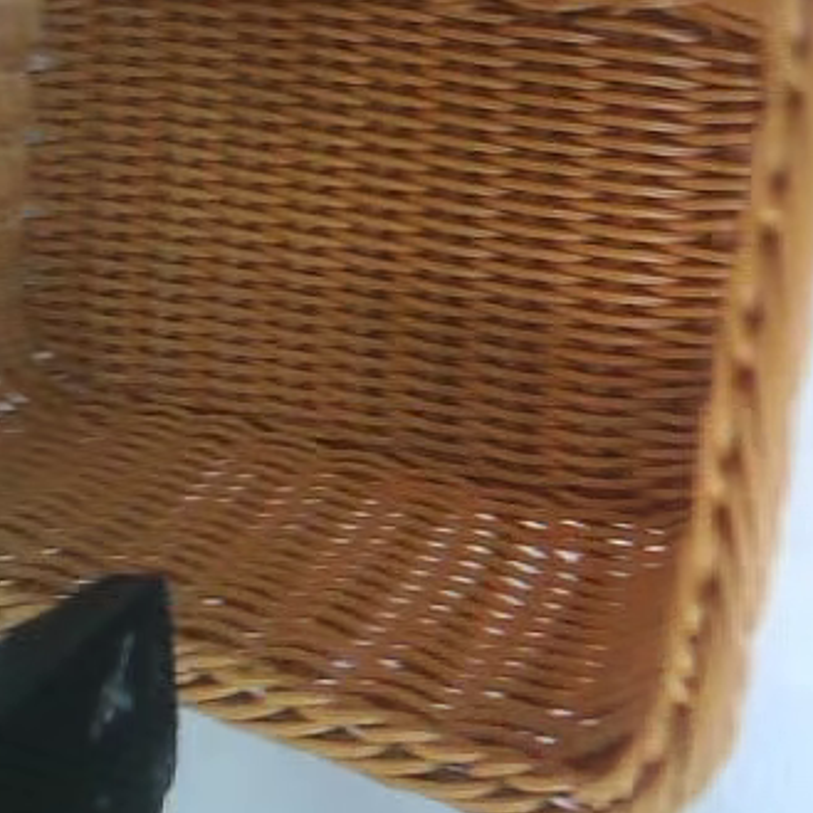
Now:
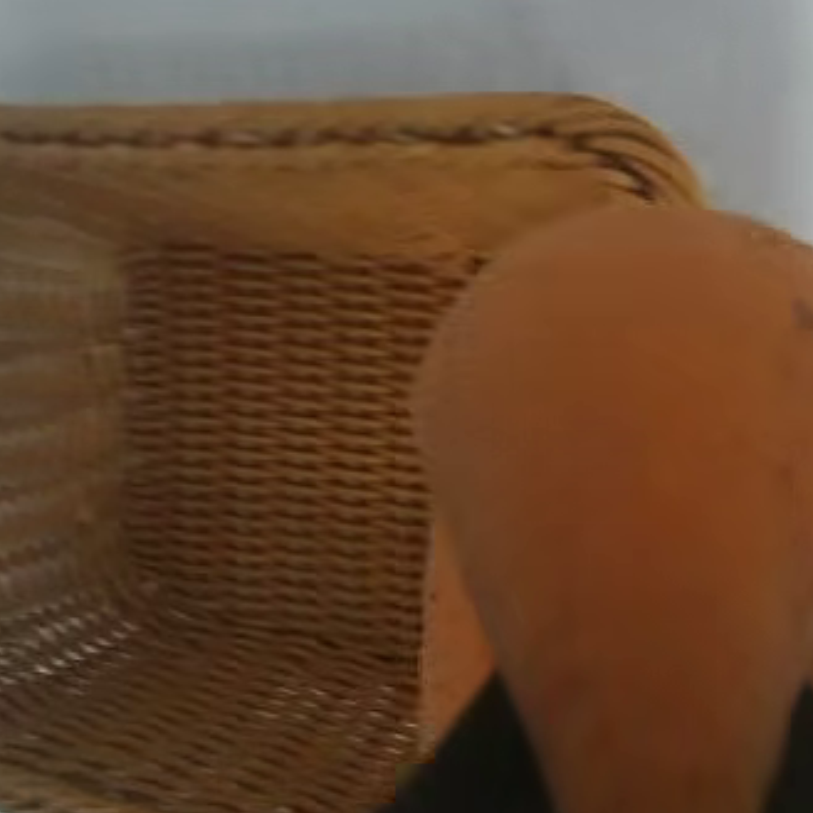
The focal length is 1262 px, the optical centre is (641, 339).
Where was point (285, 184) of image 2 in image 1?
out of view
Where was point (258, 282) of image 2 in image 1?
[205, 11]
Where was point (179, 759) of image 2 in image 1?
[88, 542]
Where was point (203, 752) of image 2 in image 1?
[117, 536]
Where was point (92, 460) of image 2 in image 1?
out of view
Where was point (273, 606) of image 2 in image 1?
[195, 388]
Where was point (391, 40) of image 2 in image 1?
out of view
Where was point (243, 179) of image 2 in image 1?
out of view
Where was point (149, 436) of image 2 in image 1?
[55, 181]
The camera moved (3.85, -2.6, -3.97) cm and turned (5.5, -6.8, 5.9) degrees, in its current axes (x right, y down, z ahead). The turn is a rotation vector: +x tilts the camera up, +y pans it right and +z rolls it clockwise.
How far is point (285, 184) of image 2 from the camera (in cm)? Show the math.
In image 1: out of view, so can't triangulate
Depth by eye ~ 31.1 cm
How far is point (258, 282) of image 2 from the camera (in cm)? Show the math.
In image 1: (205, 11)
Lens distortion: small
Corrected for the turn = (205, 11) rotated by (-5.5, 6.8, -5.9) degrees = (349, 183)
Disparity in y = 183 - 282 = -99 px
Pixels from centre = 183 - 339 = -156 px
Depth = (focal length * move down - pixels from centre * move ahead) / disparity = (1262 * (-2.6) - (-156) * (-3.97)) / (-99) = (-3281.2 - 619.32) / (-99) = -3900.52 / (-99) = 39.4 cm
